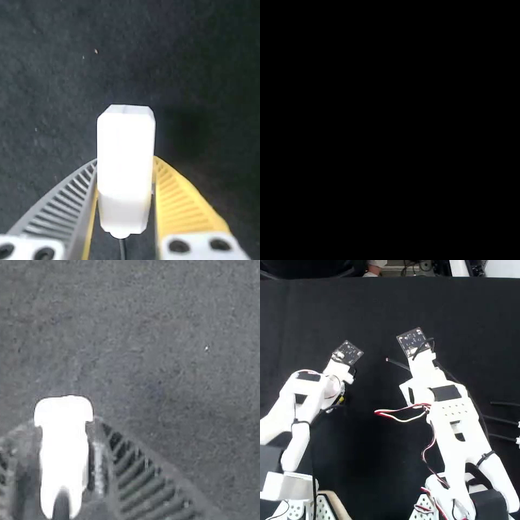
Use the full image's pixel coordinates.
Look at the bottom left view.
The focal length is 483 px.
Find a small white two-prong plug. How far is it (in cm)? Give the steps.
Position in the image: (62, 454)
Edge pixels: (40, 457), (87, 457)
Span in the image = 87 − 40 = 47 px
Actual span ≈ 1.2 cm
Distance from the camera = focal length × actual span ÷ span in the image = 483 × 1.2 ÷ 47 = 12.3 cm
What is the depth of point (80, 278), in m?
0.184
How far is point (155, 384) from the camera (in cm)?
18.4
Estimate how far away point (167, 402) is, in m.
0.184
